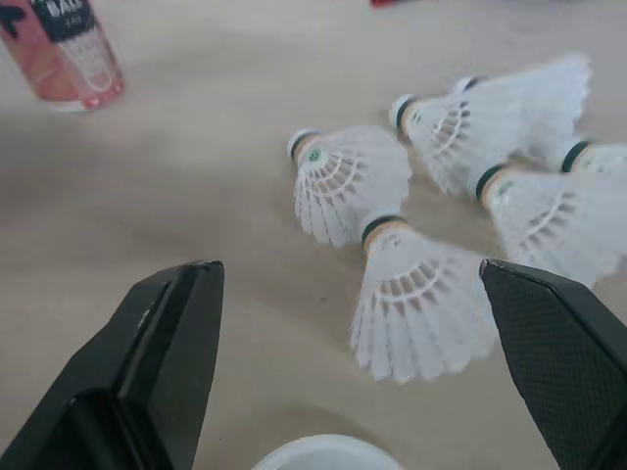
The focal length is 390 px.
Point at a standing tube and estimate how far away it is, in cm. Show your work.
Pixel: (65, 48)
Edge pixels: (19, 67), (102, 30)
Size in pixels = sqrt((102 - 19)^2 + (67 - 30)^2) = 91 px
Physical size ≈ 6.3 cm
Distance = focal length * physical size / size in pixels = 390 * 6.3 / 91 = 27.0 cm
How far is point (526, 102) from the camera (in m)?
0.223
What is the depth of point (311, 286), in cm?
18.1
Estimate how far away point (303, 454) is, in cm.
13.2
